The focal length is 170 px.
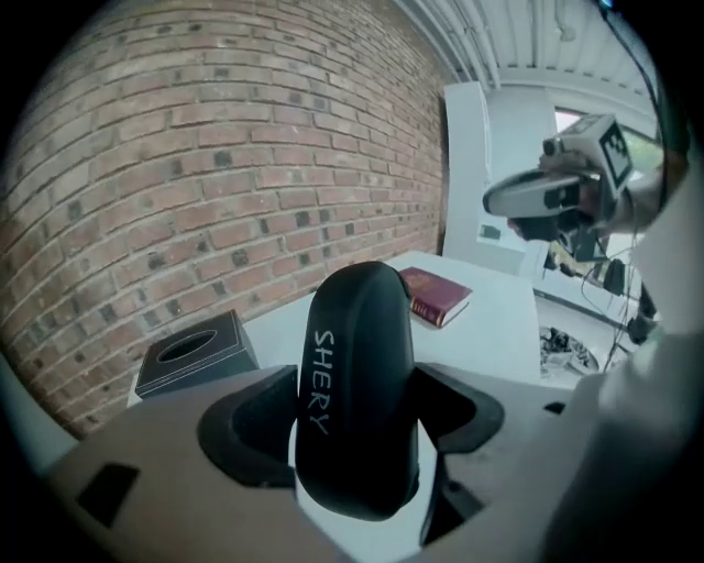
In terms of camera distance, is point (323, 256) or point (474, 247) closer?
point (323, 256)

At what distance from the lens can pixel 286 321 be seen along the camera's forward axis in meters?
0.409

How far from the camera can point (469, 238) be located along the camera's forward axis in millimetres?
1037

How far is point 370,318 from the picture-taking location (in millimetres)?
103

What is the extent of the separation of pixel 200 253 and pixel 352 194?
0.490 metres

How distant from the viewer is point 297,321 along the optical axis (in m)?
0.406

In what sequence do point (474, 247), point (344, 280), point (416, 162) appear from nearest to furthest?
point (344, 280) < point (416, 162) < point (474, 247)

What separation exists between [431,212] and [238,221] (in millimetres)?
1142

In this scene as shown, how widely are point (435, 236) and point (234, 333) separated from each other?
1356mm

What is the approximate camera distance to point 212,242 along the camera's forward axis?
30.3 cm

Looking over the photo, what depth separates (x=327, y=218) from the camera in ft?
1.665

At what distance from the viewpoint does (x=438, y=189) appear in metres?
1.043

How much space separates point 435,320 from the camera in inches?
13.54

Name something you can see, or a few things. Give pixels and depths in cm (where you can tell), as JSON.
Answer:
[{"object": "dark red book", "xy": [436, 296], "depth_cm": 37.8}, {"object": "black tissue box", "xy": [193, 354]}]

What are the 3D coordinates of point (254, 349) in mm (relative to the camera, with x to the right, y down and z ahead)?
(-223, 150, 322)

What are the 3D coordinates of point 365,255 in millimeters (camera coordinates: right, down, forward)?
(47, -111, 690)

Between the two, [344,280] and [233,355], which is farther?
[233,355]

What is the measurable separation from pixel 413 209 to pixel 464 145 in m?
0.658
